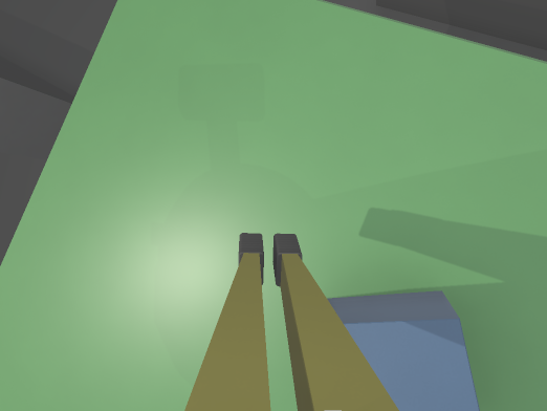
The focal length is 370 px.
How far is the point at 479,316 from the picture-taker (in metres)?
0.20

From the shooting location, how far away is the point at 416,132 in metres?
0.21

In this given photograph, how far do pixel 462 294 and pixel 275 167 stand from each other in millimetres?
119

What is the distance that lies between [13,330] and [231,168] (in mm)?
230

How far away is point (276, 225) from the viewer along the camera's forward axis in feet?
0.75

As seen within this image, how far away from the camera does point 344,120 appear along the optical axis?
218 mm

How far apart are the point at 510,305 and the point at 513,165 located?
0.222ft

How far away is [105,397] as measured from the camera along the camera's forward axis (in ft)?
0.86

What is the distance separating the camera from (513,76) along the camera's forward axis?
193mm

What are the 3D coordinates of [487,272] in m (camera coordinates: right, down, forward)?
(0.104, 0.032, 0.194)

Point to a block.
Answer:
(416, 354)

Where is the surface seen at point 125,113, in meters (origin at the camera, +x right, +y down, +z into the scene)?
(-0.112, -0.069, 0.268)

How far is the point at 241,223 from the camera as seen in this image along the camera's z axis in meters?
0.23

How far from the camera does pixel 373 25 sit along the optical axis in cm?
21.5
